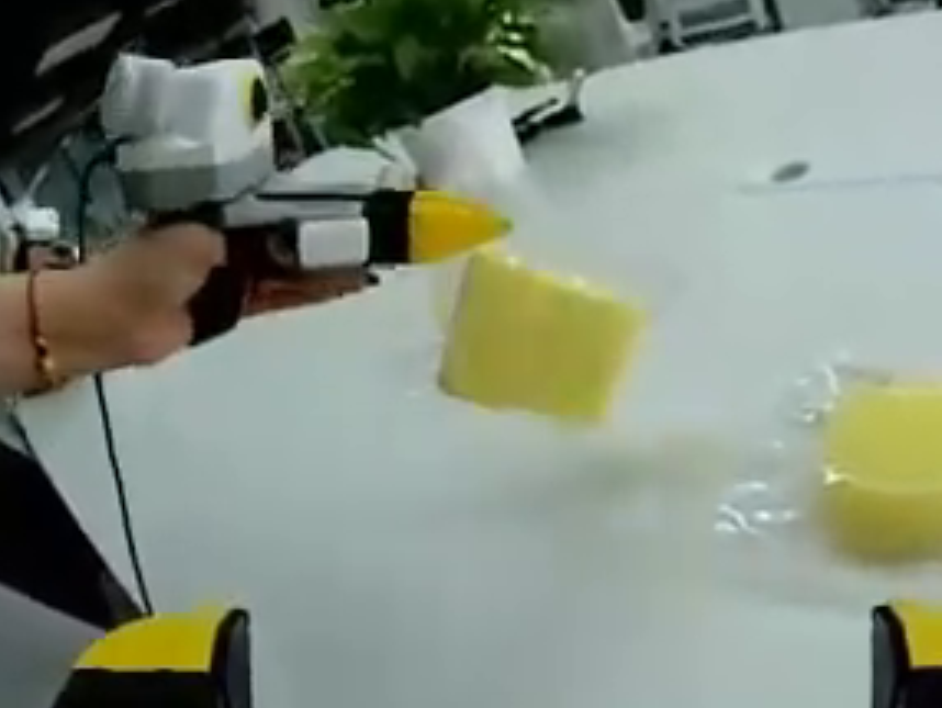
the yellow silicone block at [541, 340] camera depth	33.8 cm
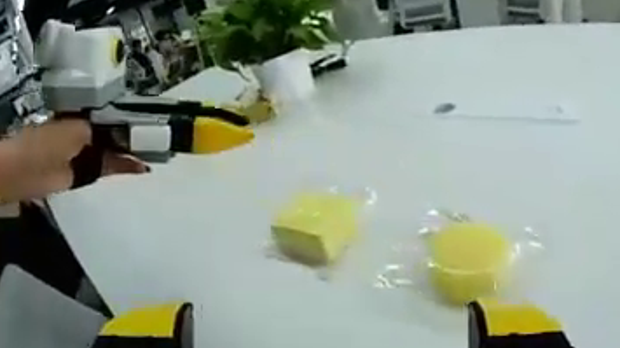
the smaller pale yellow block at [316, 224] camera depth	40.2 cm
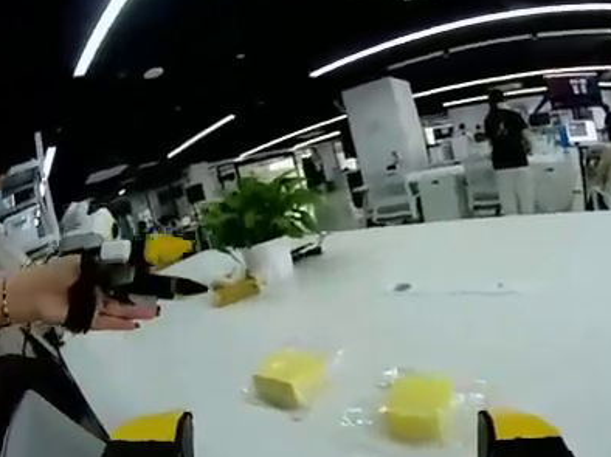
the green plant camera depth	89.9 cm
